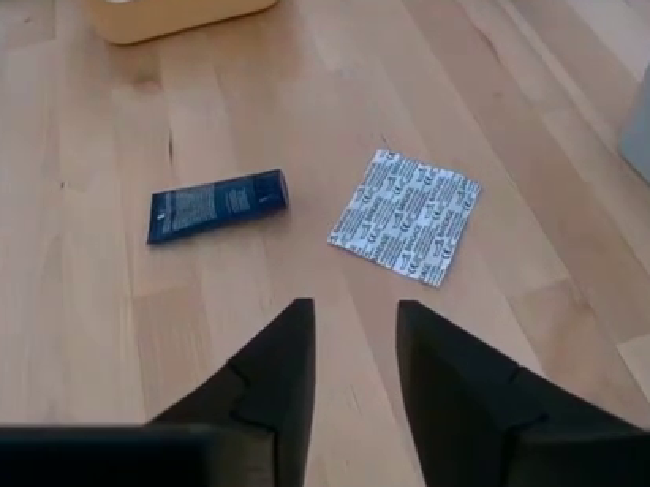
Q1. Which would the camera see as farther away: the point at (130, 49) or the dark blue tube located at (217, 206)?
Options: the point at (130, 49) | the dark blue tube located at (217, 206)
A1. the point at (130, 49)

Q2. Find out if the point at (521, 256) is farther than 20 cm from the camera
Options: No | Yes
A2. Yes

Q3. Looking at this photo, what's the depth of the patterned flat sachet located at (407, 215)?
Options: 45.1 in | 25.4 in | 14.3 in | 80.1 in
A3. 14.3 in

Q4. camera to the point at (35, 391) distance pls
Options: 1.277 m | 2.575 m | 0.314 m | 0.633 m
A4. 0.314 m

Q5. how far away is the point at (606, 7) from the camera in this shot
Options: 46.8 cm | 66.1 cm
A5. 46.8 cm

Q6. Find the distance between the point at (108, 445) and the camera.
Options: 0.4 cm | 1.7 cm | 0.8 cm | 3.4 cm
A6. 3.4 cm

